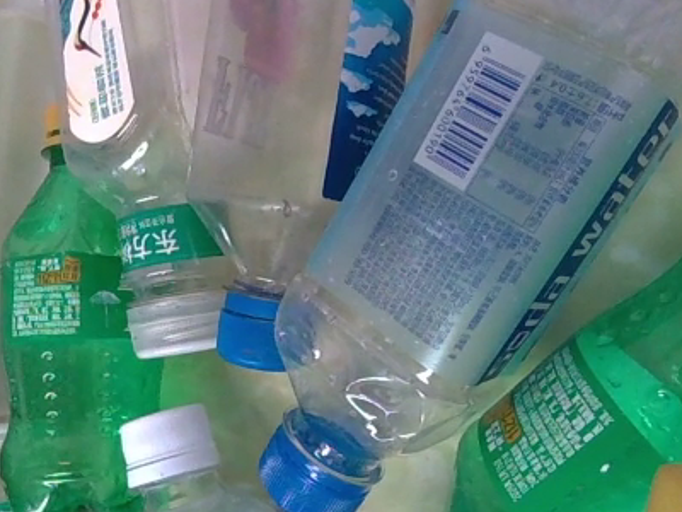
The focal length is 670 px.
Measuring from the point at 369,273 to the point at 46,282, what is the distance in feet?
0.416

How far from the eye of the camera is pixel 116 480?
229 millimetres

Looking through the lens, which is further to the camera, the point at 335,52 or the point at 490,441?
the point at 335,52

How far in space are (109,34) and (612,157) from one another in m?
0.157

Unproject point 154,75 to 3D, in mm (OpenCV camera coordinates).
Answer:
(-60, -57, 208)

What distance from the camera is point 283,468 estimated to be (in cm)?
18.9

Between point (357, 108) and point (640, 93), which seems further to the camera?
point (357, 108)

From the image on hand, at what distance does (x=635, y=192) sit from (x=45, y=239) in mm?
190

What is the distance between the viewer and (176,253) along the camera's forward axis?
8.50 inches

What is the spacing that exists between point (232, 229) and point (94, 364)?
7.8 cm

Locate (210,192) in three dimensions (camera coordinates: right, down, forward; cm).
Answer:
(-3.9, -1.9, 19.5)

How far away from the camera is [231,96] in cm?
19.3

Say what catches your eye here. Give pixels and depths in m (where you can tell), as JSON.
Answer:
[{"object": "blue-capped clear bottle", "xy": [485, 248]}, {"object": "green bottle", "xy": [672, 418], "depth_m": 0.125}]

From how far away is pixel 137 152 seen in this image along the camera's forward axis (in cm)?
21.2

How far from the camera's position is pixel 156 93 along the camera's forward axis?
207 millimetres

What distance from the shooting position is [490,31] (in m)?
0.147

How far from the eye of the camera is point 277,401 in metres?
0.243

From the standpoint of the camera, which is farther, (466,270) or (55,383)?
(55,383)
